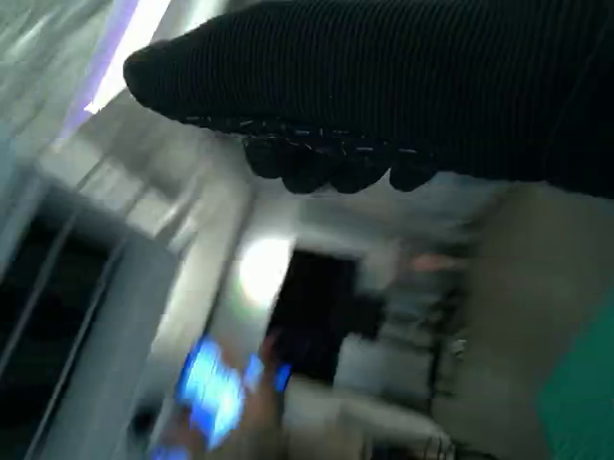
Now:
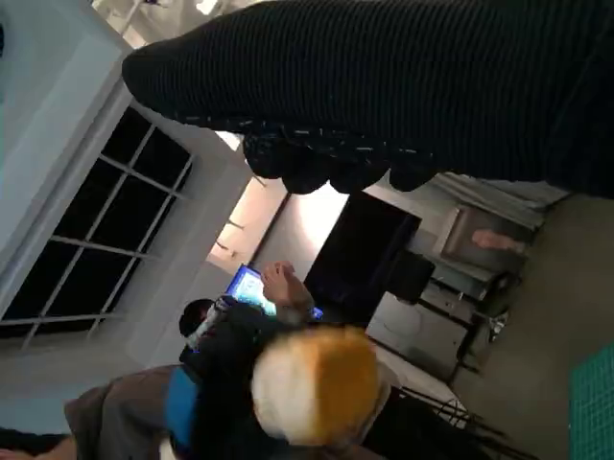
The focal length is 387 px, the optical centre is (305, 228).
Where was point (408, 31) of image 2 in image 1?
on the gripper
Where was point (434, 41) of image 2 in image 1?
on the gripper
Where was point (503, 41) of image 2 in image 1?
on the gripper
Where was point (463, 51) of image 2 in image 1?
on the gripper
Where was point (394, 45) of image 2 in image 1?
on the gripper
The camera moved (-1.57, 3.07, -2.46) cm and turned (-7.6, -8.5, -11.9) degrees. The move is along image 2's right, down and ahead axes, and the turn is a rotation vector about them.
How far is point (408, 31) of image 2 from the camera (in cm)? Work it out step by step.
Match in image 1: it moves with the camera, so can't triangulate
Depth ≈ 6.4 cm
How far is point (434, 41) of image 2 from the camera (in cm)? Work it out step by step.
Match in image 1: it moves with the camera, so can't triangulate
Depth ≈ 6.2 cm
